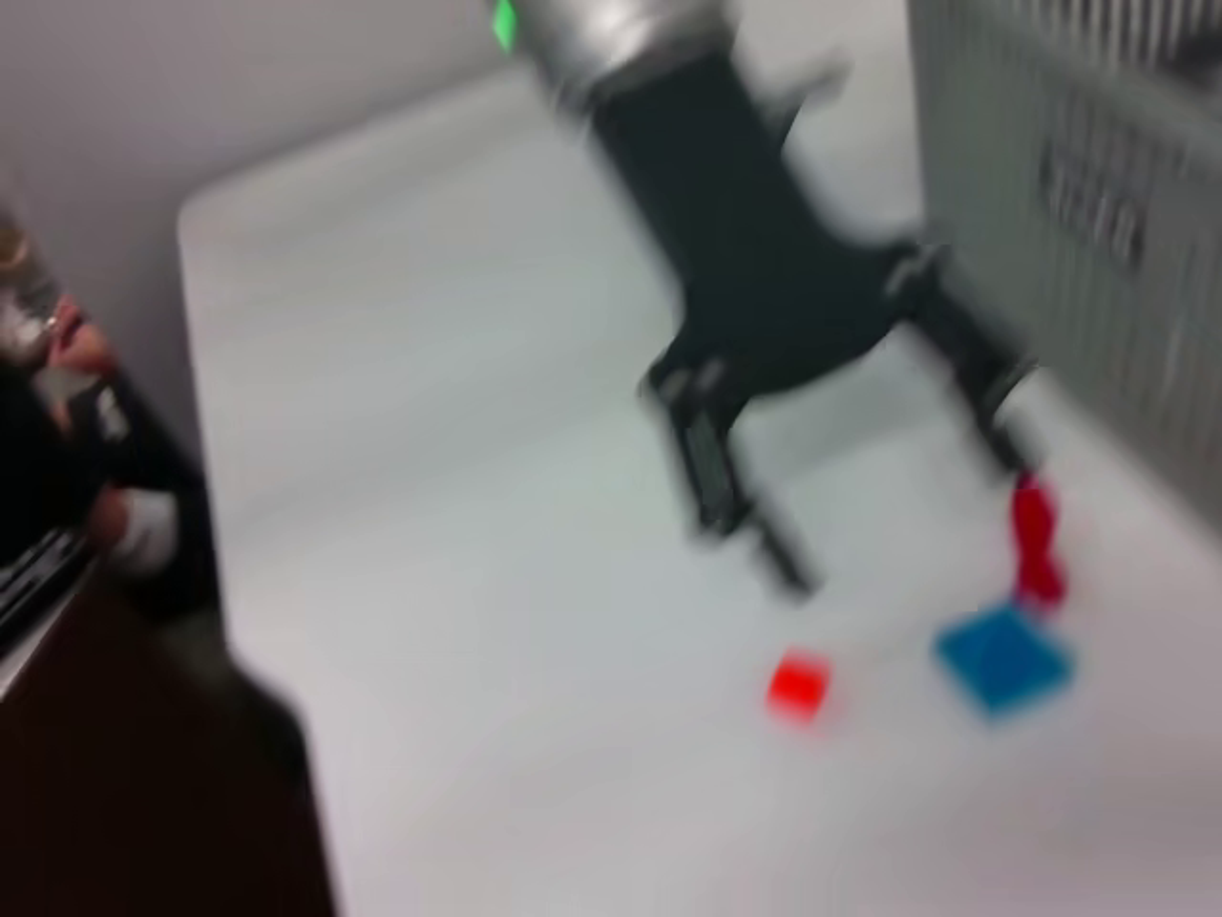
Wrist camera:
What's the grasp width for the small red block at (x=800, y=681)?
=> Approx. 19 millimetres
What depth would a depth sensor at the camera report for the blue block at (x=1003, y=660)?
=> Approx. 373 millimetres
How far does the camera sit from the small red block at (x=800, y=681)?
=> Approx. 386 millimetres
